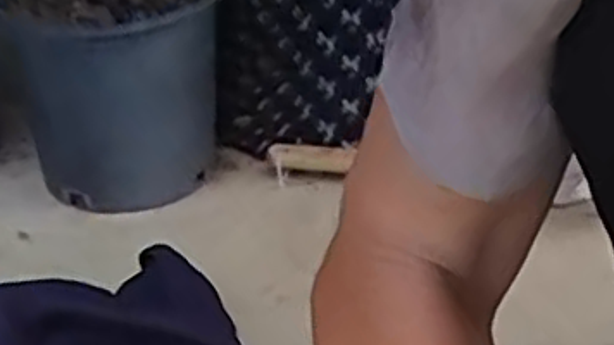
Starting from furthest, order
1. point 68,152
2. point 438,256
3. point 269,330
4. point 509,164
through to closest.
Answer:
point 68,152, point 269,330, point 438,256, point 509,164

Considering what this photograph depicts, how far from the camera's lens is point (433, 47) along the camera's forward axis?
306 mm

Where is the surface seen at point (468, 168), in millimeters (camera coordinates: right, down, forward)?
(48, -1, 303)

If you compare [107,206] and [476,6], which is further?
[107,206]

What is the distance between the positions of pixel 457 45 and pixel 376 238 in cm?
9.3

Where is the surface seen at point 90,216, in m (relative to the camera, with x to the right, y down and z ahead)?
(-0.223, 0.045, 1.050)

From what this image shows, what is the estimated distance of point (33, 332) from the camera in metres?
0.67

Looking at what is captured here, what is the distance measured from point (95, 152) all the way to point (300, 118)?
222 millimetres

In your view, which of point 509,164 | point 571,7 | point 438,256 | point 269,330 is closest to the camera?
point 571,7

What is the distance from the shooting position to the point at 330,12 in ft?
3.40

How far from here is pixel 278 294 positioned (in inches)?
36.23

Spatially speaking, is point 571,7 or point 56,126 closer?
point 571,7

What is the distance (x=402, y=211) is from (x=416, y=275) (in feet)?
0.07

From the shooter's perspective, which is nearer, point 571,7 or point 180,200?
point 571,7

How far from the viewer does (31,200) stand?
3.638 feet

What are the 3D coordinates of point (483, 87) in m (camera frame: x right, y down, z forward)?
(0.048, -0.023, 0.280)

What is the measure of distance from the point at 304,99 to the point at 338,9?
10.7 centimetres

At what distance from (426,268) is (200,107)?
0.75 metres

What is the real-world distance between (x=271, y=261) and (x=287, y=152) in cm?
16.5

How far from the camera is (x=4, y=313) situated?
2.265 feet

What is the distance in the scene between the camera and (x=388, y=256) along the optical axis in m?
0.35

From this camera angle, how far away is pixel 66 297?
73.3 cm

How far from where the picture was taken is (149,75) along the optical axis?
3.219 ft
